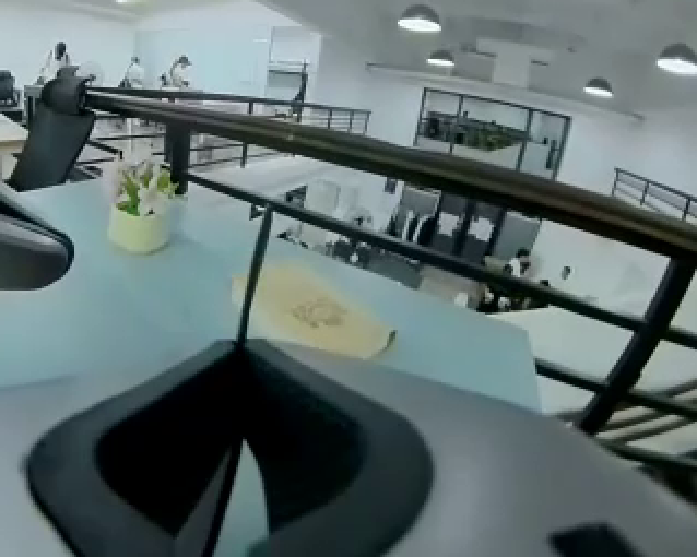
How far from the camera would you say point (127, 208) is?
1.802 ft

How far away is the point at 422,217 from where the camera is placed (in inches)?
302.65

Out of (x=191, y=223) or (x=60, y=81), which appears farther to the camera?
(x=60, y=81)

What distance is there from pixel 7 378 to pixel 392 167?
2.564ft

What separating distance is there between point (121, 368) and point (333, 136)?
66.1 cm

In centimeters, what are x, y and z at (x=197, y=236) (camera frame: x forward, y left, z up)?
(67.2, 32.7, 8.1)

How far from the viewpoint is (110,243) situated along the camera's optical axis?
55.0 centimetres

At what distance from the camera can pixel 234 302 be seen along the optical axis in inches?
20.53

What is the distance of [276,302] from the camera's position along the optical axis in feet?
1.60

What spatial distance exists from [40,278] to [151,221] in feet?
1.66

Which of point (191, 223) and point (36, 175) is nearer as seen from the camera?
point (191, 223)

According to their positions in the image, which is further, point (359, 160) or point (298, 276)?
point (359, 160)

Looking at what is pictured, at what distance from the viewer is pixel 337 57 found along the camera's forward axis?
5.24m

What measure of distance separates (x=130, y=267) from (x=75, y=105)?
987mm

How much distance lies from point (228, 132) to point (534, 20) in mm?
6362

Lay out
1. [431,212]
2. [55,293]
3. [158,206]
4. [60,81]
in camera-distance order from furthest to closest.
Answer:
[431,212], [60,81], [158,206], [55,293]

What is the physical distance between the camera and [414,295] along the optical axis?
695mm

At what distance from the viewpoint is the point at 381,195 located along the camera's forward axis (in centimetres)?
779.2

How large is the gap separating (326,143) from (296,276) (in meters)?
0.38

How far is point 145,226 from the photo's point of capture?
0.53 meters

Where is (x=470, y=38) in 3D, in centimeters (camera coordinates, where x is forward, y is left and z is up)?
(511.4, -253.6, 411.3)

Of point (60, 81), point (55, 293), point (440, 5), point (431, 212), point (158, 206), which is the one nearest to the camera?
point (55, 293)

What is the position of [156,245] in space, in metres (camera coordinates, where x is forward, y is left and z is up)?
(0.567, 0.367, 0.049)
